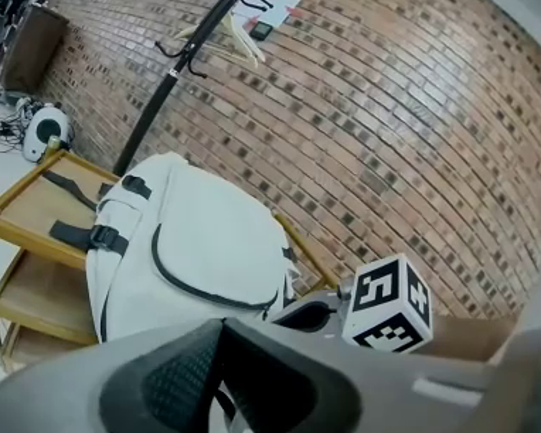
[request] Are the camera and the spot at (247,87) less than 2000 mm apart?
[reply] Yes
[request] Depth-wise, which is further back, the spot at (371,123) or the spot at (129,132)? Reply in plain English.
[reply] For the spot at (371,123) versus the spot at (129,132), the deeper object is the spot at (129,132).
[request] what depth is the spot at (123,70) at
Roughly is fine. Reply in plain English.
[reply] Seen from the camera, the spot at (123,70) lies at a depth of 1035 mm.
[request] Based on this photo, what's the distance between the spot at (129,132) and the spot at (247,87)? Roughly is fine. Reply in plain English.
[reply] The distance of the spot at (129,132) from the spot at (247,87) is about 762 mm.
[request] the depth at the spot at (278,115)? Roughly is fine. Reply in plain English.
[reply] From the lens, the spot at (278,115) is about 905 mm away.
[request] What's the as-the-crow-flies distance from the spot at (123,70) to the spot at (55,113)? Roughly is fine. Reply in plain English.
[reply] The vector from the spot at (123,70) to the spot at (55,113) has a length of 585 mm.
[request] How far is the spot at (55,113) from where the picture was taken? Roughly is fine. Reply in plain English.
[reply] The camera is separated from the spot at (55,113) by 931 mm.
